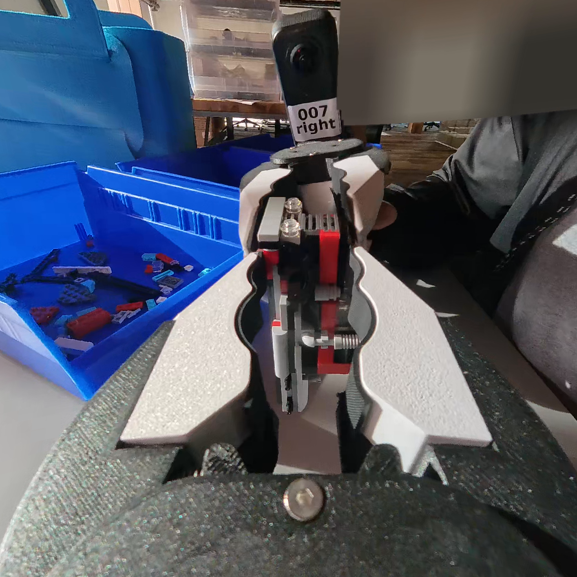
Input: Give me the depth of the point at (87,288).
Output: Approximately 35.0 centimetres
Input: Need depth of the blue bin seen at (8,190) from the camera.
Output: Approximately 37.8 centimetres
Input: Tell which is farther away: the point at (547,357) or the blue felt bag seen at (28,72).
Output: The blue felt bag seen at (28,72)
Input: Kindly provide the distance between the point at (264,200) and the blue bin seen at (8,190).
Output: Approximately 37.6 centimetres
